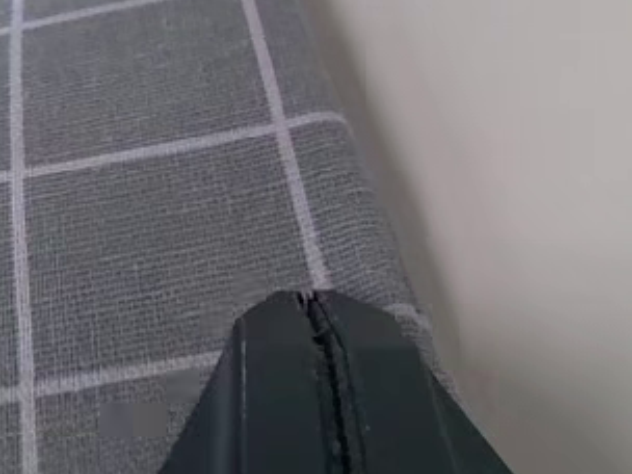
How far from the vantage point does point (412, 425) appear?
0.069 meters

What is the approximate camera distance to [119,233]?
0.108 m

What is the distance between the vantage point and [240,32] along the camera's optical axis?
0.426ft

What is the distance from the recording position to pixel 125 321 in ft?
0.331

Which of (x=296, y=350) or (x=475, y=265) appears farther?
(x=475, y=265)

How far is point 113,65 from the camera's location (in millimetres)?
128

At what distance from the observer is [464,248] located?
0.388 feet

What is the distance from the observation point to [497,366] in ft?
0.353

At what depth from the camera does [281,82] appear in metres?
0.123

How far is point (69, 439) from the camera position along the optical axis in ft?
0.300

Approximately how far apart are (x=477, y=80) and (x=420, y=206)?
0.086ft

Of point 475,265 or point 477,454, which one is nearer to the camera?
point 477,454

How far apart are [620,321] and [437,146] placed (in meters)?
0.038

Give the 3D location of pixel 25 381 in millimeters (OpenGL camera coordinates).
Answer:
(-35, -18, -97)

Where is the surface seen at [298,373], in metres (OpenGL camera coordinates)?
(-0.002, -0.013, -0.075)

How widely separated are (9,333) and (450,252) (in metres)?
0.061

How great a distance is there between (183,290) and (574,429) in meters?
0.051

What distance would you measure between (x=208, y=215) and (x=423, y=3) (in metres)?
0.064

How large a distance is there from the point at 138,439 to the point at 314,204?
38 mm

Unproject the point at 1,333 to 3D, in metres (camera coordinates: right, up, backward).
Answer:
(-0.040, -0.012, -0.101)
